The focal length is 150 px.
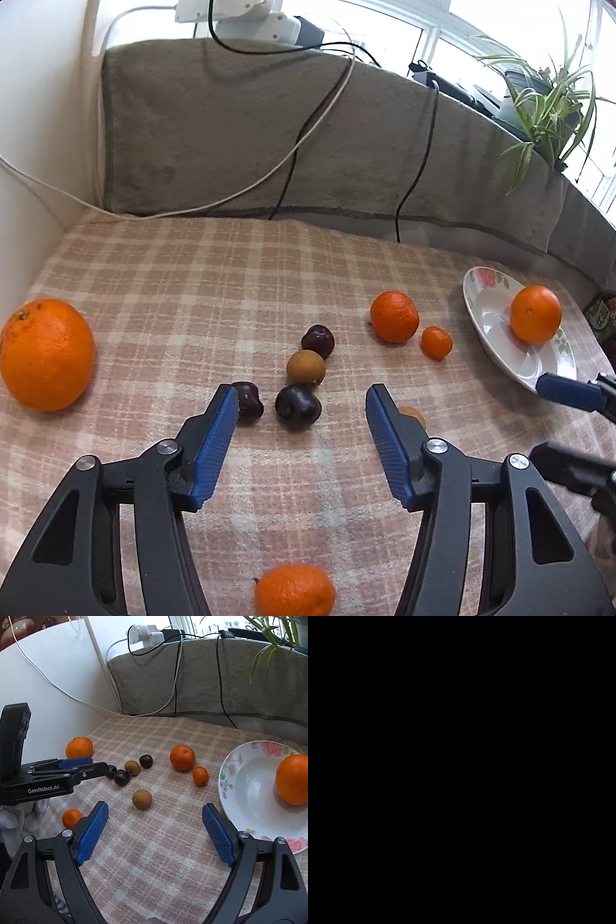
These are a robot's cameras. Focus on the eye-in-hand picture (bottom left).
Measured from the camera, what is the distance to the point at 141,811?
20.3 cm

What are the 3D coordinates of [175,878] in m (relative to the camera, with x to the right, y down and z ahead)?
(0.023, 0.120, 0.127)

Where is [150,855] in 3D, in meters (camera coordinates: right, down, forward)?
(-0.004, 0.103, 0.153)

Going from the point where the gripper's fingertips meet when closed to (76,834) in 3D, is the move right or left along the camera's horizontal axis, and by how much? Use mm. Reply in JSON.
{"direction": "left", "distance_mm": 47}

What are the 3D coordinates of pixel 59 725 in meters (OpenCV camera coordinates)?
(-0.266, -0.123, 0.331)

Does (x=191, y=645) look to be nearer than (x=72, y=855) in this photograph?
No

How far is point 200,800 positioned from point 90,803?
181 millimetres

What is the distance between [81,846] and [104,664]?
49.7 centimetres

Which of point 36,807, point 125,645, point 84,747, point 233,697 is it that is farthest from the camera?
point 125,645

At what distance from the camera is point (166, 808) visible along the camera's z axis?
0.650ft

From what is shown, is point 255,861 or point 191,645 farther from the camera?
point 191,645

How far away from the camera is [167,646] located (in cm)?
23.5

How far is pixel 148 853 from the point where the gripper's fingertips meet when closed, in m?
0.074

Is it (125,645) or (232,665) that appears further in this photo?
(125,645)

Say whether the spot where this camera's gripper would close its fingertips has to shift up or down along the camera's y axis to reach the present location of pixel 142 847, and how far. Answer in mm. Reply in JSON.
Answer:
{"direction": "down", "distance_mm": 65}

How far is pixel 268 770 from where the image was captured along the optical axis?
17.7cm

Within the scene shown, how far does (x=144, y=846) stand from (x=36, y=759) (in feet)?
1.160

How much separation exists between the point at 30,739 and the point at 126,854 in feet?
1.165

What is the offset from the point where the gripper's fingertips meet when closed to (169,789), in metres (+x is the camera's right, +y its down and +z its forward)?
(0.023, -0.003, 0.089)

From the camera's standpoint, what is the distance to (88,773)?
0.164 m

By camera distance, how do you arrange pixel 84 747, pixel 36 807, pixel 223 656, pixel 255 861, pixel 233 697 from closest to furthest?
pixel 255 861, pixel 36 807, pixel 223 656, pixel 233 697, pixel 84 747

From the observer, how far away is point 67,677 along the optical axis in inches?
11.66

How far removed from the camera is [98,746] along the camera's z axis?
363 mm

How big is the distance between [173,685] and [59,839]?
0.364 meters

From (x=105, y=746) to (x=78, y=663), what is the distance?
0.279 metres

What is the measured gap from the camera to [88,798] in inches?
9.51

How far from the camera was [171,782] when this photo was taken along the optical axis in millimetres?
228
